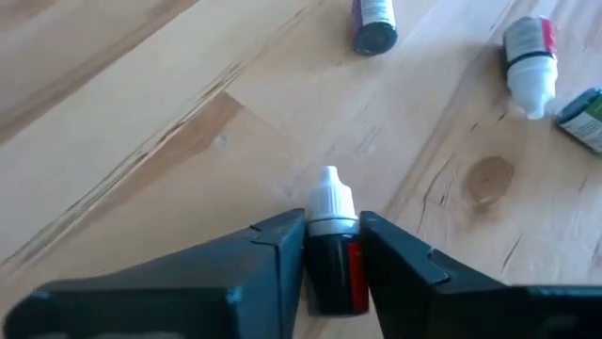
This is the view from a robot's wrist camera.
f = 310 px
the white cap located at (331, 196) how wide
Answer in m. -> 0.013 m
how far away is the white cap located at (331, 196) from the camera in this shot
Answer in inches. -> 3.9 in
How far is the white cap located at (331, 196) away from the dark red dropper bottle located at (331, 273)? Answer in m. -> 0.024 m
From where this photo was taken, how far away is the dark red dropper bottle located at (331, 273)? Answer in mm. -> 89 mm
